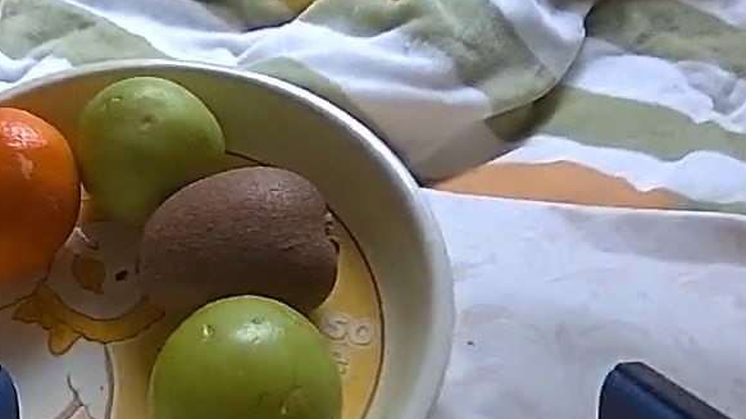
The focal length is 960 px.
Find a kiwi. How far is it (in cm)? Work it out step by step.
Position in the image: (241, 236)
Opposite edges: (140, 244), (334, 237)
Apparent size = √((334 − 140)² + (244 − 237)²) = 194 px
True size ≈ 5.9 cm
Distance from the camera = focal length × true size ÷ apparent size = 960 × 5.9 ÷ 194 = 29.2 cm
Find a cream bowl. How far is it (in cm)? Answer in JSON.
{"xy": [418, 246], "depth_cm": 29.5}
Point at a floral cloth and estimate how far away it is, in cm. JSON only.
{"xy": [610, 336], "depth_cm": 30.8}
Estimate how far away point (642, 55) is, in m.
0.697
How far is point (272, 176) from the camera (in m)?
0.296
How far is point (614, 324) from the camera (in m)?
0.311
